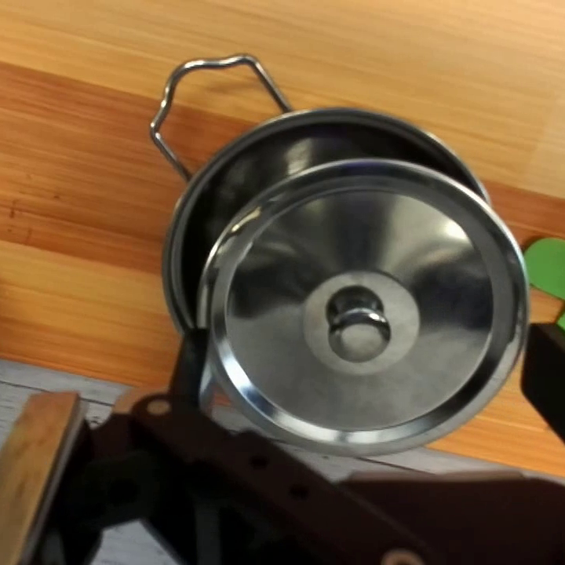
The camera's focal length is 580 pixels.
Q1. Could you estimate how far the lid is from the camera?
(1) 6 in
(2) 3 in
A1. 1

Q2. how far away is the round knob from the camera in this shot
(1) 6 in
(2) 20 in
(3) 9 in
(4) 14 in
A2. 1

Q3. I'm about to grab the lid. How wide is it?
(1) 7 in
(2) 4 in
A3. 2

